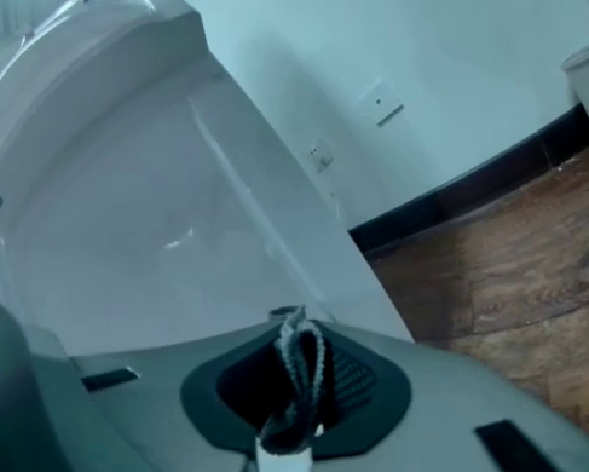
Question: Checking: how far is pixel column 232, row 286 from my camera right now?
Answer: 10.1 in

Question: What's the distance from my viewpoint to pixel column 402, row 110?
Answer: 13.8 in

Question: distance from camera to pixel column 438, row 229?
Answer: 15.2 in

